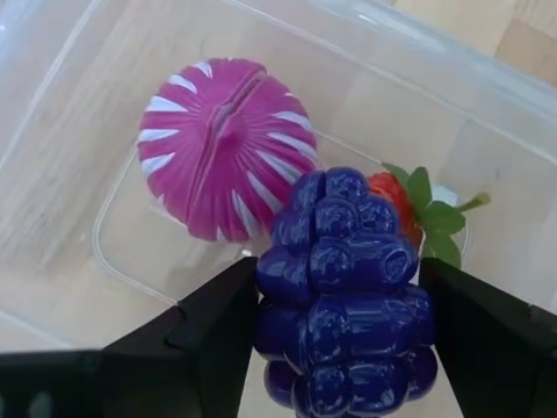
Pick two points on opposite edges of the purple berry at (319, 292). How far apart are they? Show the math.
Physical span ≈ 3.9 cm
Endpoints: (260, 292), (426, 292)
Apparent span = 426 − 260 = 166 px
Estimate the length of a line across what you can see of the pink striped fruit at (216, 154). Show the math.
Physical span ≈ 5.1 cm
Endpoints: (166, 210), (281, 83)
Apparent span = √((281 − 166)² + (210 − 83)²) = 171 px
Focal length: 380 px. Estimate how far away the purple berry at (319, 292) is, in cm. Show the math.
Depth = focal length × physical span / apparent span = 380 × 3.9 / 166 = 8.9 cm
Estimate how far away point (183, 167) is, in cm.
10.2
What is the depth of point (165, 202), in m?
0.11
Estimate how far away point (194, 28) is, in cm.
14.9
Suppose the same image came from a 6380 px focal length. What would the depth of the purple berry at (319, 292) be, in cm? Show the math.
Depth = focal length × physical span / apparent span = 6380 × 3.9 / 166 = 149.9 cm
